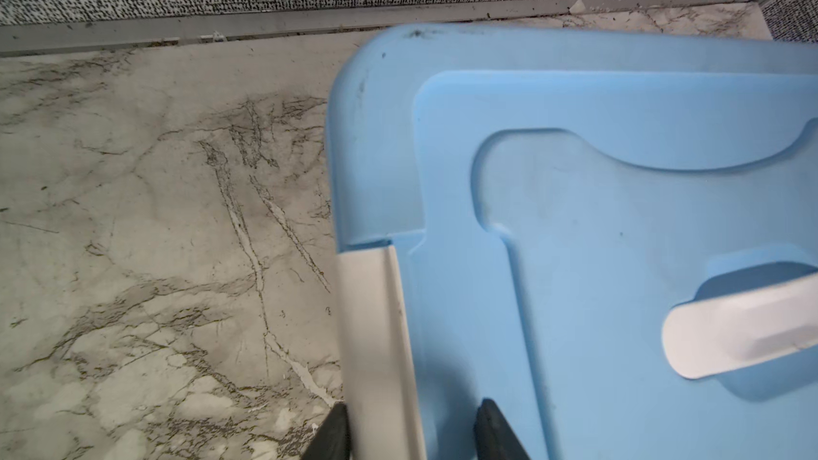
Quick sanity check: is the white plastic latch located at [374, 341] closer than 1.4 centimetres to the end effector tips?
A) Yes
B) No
B
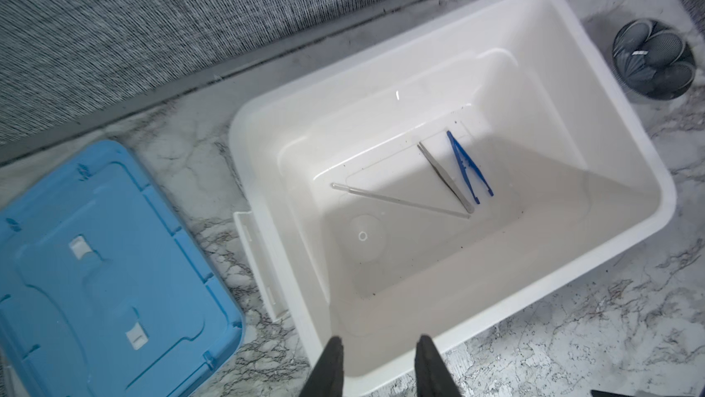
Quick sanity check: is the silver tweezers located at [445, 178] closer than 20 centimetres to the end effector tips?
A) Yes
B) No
B
